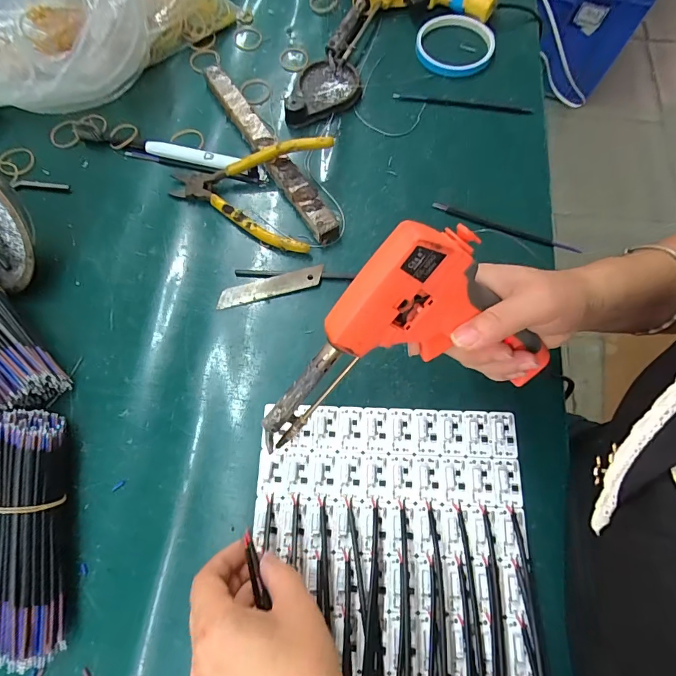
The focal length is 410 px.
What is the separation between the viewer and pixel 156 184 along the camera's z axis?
39.3 centimetres

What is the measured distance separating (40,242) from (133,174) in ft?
0.344

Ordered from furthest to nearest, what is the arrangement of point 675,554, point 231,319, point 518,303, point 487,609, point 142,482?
point 231,319 → point 142,482 → point 487,609 → point 518,303 → point 675,554

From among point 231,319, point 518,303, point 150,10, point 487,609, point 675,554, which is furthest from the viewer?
point 150,10

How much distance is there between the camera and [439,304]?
0.785 ft

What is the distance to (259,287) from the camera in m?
0.359

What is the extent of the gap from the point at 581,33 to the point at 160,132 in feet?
4.501

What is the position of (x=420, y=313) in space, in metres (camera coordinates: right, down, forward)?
(0.049, -0.014, 0.242)

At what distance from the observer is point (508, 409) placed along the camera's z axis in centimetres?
32.6

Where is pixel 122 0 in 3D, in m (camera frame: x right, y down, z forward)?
(-0.182, -0.285, 0.345)

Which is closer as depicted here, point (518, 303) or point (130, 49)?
point (518, 303)

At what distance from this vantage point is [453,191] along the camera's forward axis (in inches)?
15.70

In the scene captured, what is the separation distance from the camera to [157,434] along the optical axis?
12.63 inches

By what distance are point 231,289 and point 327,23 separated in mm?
336

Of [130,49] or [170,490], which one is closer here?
[170,490]

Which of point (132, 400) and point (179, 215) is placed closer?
point (132, 400)

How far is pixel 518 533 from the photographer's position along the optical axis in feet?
0.972

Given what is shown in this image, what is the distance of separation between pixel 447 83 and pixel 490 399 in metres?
0.342

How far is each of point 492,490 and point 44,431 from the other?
333mm

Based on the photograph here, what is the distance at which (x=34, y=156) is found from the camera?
15.82 inches

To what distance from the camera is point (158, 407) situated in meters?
0.328

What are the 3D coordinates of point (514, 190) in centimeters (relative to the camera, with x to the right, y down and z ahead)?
(17.5, -14.6, 40.4)

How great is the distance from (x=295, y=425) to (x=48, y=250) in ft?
0.931
